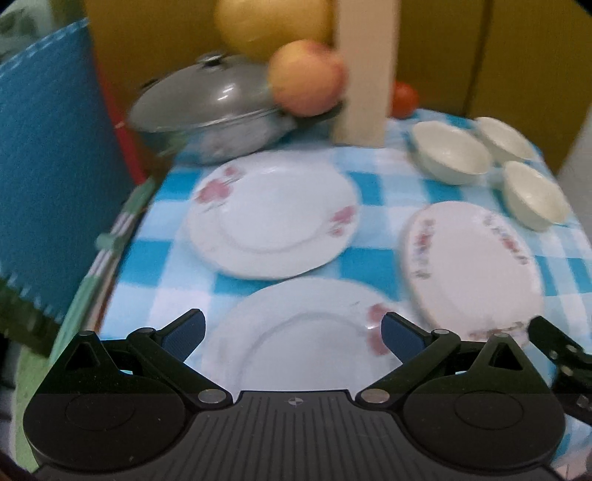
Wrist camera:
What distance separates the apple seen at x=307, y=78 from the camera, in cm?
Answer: 20.7 cm
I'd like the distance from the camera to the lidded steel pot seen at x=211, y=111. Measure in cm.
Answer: 27.5 cm
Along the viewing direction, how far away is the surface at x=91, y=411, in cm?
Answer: 4.4 cm
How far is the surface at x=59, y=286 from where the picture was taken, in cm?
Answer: 44.2 cm
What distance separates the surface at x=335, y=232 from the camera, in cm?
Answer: 24.8 cm
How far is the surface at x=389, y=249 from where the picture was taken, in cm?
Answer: 25.3 cm
